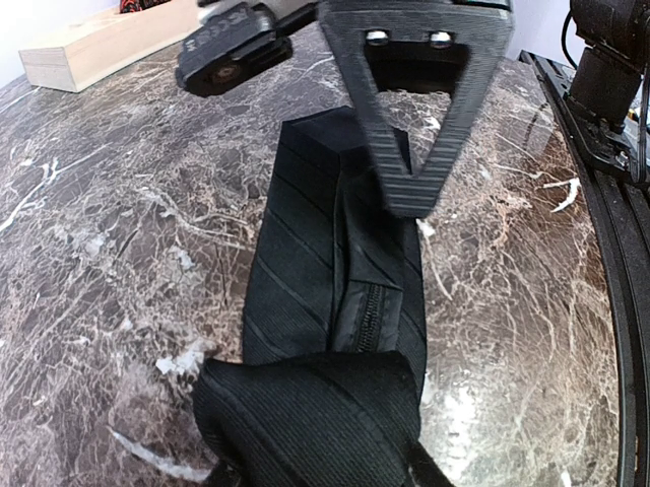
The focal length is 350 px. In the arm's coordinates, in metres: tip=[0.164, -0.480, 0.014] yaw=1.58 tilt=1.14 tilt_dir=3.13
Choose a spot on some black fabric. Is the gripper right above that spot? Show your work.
Black fabric: pixel (315, 413)
Spot straight below the gripper: (324, 429)
Error right in the picture ≈ -0.004 m
Error up in the picture ≈ -0.003 m
Picture right, in the arm's axes = (cos(yaw), sin(yaw)) = (cos(1.58), sin(1.58)) = (-0.009, 1.000)
Picture up, in the arm's axes = (-sin(yaw), cos(yaw)) = (-1.000, -0.009)
Move = error right × picture right + error up × picture up = -0.004 × (-0.009, 1.000) + (-0.003) × (-1.000, -0.009) = (0.003, -0.004) m
Goal = tip + move = (0.164, -0.480) + (0.003, -0.004) = (0.167, -0.484) m
Length of the move = √(0.003² + (-0.004)²) = 0.005 m
Lined up (within 0.02 m)? 0.005 < 0.02, so yes
